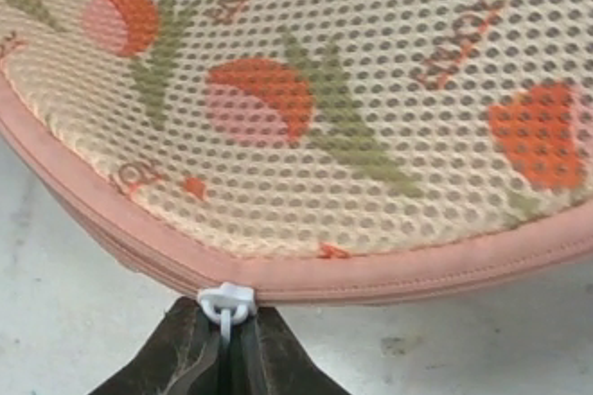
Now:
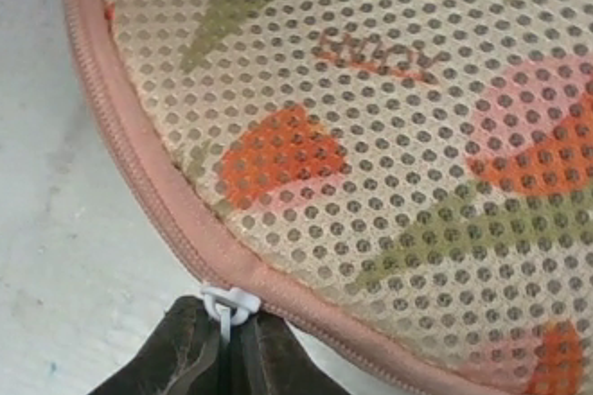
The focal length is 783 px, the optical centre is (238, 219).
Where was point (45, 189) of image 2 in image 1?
[11, 243]
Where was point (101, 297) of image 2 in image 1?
[66, 327]
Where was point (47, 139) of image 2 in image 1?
[9, 201]
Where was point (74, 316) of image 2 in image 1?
[46, 348]
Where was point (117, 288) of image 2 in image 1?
[78, 317]
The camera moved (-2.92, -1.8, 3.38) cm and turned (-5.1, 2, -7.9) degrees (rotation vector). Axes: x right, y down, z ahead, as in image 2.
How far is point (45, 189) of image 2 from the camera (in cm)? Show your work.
Same point in image 1: (11, 243)
Lens distortion: small
Corrected for the turn = (11, 243) rotated by (5.1, -2, 7.9) degrees = (-16, 140)
Parallax in x = -16 - 45 = -61 px
Pixels from centre = -16 - 238 = -254 px
Depth = (focal length · move right - pixels from centre · move ahead) / parallax = (783 · (-2.92) - (-254) · 3.38) / (-61) = (-2286.36 - (-858.52)) / (-61) = -1427.84 / (-61) = 23.4 cm
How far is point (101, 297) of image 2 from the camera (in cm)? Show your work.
Same point in image 1: (66, 327)
Lens distortion: small
Corrected for the turn = (66, 327) rotated by (5.1, -2, 7.9) degrees = (30, 231)
Parallax in x = 30 - 101 = -71 px
Pixels from centre = 30 - 238 = -208 px
Depth = (focal length · move right - pixels from centre · move ahead) / parallax = (783 · (-2.92) - (-208) · 3.38) / (-71) = (-2286.36 - (-703.04)) / (-71) = -1583.32 / (-71) = 22.3 cm
